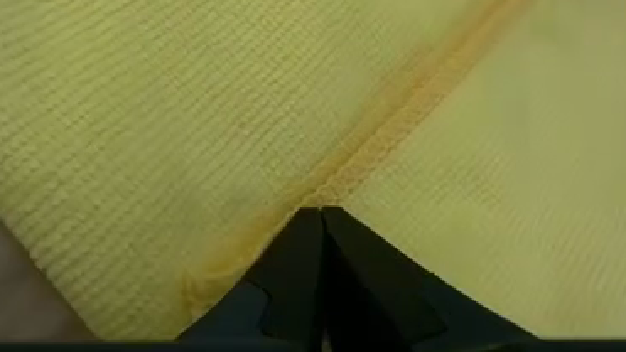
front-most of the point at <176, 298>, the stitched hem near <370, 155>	the point at <176, 298>
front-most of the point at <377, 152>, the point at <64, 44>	the point at <64, 44>
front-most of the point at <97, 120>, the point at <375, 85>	the point at <97, 120>
